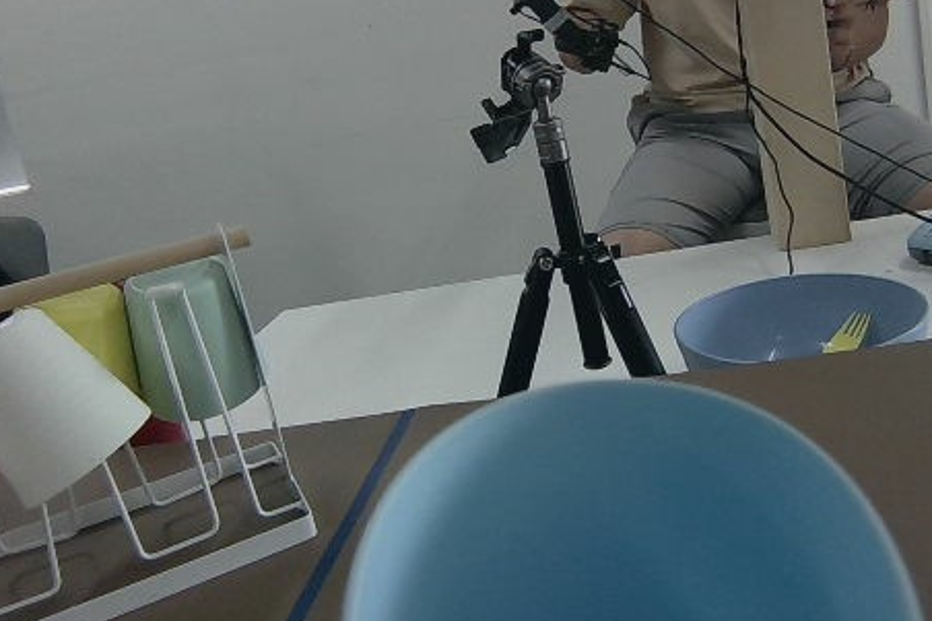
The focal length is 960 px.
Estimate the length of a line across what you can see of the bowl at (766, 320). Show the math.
Physical span ≈ 19.8 cm
Opposite edges: (674, 333), (923, 297)
Span in pixels = √((923 - 674)² + (333 - 297)²) = 252 px
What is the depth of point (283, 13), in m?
2.513
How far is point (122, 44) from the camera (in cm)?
254.8
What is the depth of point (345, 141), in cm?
259.2
